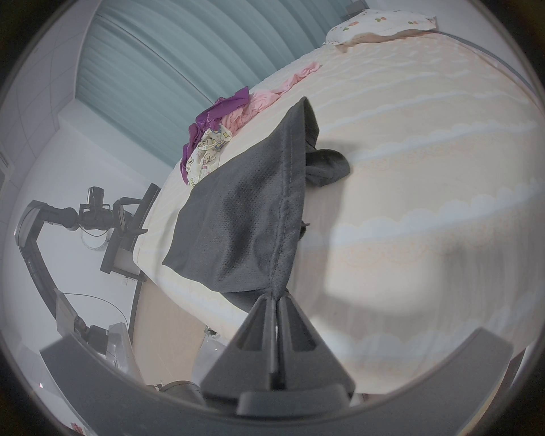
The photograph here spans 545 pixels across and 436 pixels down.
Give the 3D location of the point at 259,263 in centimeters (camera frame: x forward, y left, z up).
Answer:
(11.0, 0.9, -3.4)

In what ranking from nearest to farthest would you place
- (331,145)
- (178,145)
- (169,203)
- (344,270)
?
(344,270) → (331,145) → (169,203) → (178,145)

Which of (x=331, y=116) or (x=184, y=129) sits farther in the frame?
(x=184, y=129)

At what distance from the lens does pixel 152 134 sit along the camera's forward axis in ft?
5.615

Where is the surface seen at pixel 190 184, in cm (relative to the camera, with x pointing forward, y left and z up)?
(39.8, 24.4, 10.2)

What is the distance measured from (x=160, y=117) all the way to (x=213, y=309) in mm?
2476

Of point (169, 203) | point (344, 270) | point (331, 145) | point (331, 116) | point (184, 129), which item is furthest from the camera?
point (184, 129)

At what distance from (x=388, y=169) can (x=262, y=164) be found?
4.25 inches

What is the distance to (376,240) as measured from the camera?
8.8 centimetres

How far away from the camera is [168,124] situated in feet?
5.218

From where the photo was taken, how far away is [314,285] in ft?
0.335

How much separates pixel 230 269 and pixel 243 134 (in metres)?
0.367

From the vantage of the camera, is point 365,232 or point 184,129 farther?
point 184,129

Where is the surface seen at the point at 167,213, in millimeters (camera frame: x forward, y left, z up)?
(525, 427, 21)

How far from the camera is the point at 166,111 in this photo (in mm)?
1402

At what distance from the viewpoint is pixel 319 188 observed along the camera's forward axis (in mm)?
139

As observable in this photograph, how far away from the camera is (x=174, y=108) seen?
4.529ft

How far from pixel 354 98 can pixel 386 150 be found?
138 mm

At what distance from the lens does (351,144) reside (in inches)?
5.41

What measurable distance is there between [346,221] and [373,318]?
71mm

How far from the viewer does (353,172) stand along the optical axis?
123mm

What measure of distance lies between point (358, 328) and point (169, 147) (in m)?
2.847

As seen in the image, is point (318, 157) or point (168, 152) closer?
point (318, 157)
